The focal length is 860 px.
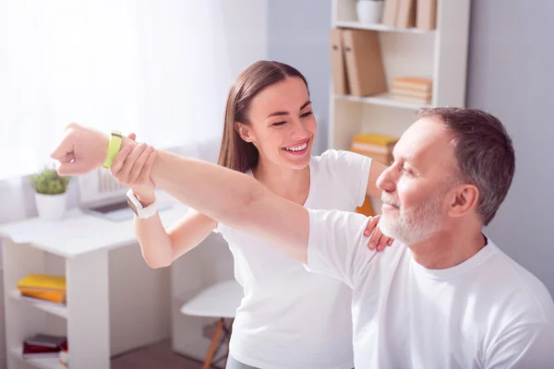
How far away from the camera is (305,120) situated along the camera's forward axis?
6.96 feet

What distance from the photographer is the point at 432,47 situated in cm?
405

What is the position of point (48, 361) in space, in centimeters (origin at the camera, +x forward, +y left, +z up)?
(348, 92, -71)

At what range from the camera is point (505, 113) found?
3863mm

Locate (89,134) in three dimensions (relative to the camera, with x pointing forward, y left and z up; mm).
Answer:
(1529, 332, 89)

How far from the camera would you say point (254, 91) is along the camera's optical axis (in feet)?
6.94

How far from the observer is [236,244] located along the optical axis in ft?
6.79

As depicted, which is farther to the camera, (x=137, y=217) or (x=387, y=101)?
(x=387, y=101)

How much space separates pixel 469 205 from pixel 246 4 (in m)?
3.17

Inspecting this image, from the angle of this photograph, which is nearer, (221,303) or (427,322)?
(427,322)

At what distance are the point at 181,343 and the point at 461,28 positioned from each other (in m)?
1.95

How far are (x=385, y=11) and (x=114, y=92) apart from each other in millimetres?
1291

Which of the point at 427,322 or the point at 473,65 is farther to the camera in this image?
the point at 473,65

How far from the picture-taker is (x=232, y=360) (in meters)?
2.10

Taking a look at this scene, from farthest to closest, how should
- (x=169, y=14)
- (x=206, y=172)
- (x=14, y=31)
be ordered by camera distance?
(x=169, y=14) > (x=14, y=31) > (x=206, y=172)

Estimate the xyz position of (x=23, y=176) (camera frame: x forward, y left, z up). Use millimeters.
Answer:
(3676, 1078, 33)

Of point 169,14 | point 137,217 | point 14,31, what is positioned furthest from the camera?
point 169,14

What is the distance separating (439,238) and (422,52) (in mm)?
2650

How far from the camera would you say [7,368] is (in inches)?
142

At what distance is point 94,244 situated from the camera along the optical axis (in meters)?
3.35

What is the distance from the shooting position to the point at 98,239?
3424mm

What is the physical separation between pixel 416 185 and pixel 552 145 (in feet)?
7.80

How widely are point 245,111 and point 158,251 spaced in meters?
0.42
